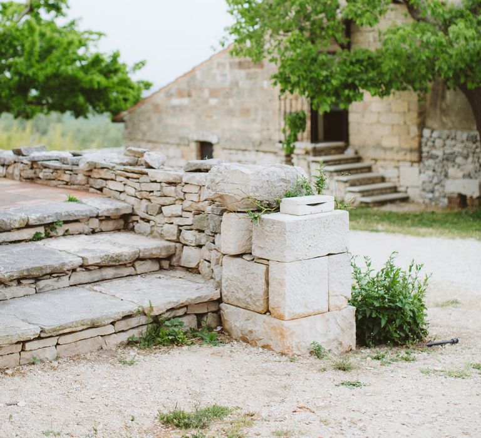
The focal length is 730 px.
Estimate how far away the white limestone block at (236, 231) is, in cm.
580.1
